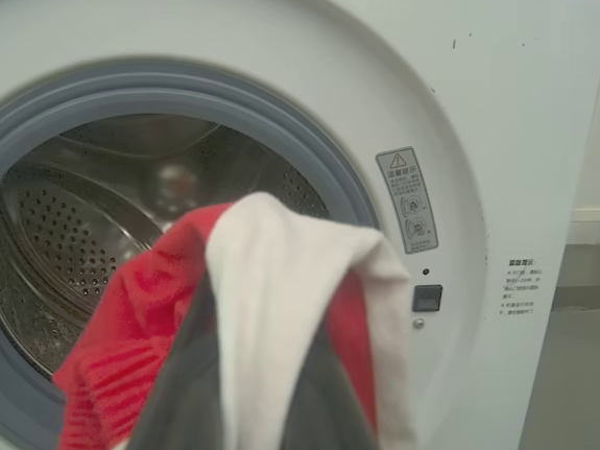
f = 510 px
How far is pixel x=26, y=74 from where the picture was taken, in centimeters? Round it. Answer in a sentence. In this image, the depth of pixel x=26, y=74 is roughly 30 cm.
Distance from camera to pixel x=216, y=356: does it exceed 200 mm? no
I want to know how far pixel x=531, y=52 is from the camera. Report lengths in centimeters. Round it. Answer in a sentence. Pixel x=531, y=52 has a depth from the camera of 34 cm.
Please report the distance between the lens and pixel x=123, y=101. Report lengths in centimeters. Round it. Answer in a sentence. Pixel x=123, y=101 sits 32 cm from the camera.
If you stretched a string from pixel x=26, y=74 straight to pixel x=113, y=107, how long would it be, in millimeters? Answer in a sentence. distance from pixel x=26, y=74 to pixel x=113, y=107 is roughly 56 mm
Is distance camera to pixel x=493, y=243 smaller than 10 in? no
